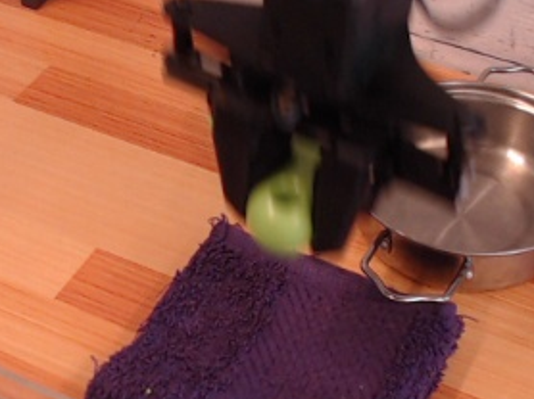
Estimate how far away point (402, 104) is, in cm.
32.5
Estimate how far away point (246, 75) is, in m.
0.350
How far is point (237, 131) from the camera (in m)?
0.355
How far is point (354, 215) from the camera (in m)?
0.353
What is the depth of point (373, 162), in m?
0.333
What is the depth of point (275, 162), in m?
0.393
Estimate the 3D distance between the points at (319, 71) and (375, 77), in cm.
1.8
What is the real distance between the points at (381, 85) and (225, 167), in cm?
6.4
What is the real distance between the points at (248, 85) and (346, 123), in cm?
3.2
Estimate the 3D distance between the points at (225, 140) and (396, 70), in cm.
5.9
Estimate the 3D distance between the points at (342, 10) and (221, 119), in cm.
6.5
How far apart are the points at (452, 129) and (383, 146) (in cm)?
2.3
